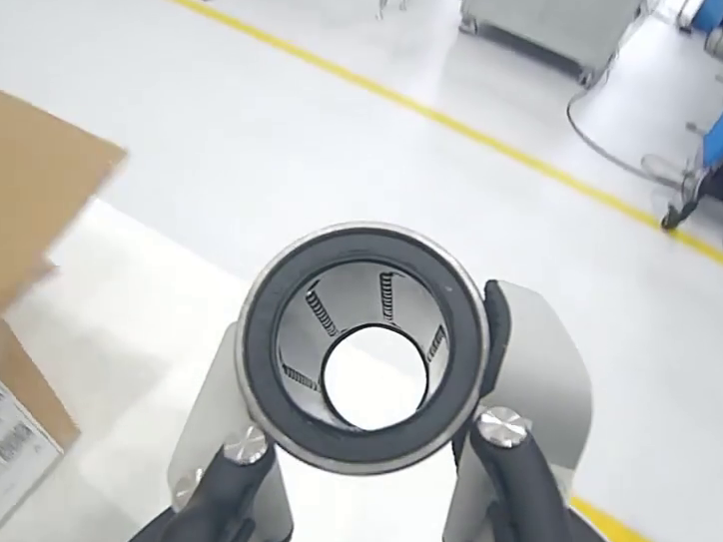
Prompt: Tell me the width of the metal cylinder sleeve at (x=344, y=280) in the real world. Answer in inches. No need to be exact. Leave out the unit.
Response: 2

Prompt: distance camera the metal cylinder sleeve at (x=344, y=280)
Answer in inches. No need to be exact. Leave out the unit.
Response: 4

